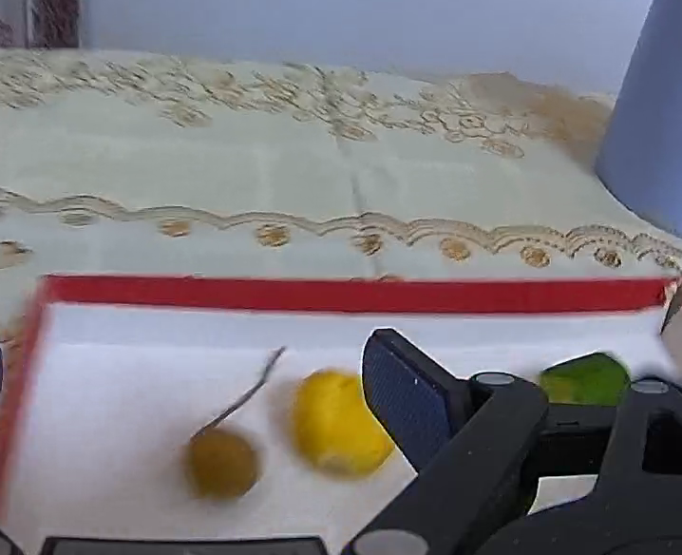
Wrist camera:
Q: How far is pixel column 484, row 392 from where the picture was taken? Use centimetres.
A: Depth: 10.6 cm.
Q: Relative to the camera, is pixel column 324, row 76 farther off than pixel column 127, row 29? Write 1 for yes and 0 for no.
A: 0
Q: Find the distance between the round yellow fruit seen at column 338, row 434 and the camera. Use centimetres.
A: Approximately 25.5 cm.
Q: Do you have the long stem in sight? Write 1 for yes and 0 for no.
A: 1
